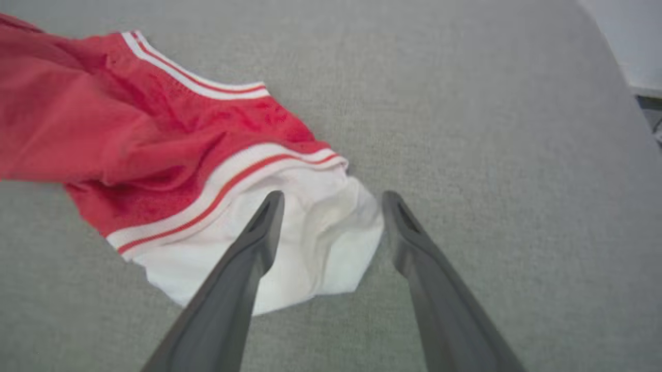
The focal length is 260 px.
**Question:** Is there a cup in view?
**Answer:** No, there is no cup in view.

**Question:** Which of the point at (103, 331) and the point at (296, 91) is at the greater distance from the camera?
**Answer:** the point at (296, 91)

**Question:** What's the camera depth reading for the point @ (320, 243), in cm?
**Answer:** around 15.0 cm

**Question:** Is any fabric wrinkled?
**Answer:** Yes, it is.

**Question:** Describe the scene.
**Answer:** A crumpled red and white piece of clothing with striped trim lies on a plain grey surface. Two dark gripper fingers reach in from the bottom of the view, close to the white part of the fabric. The right side of the grey surface is mostly empty.

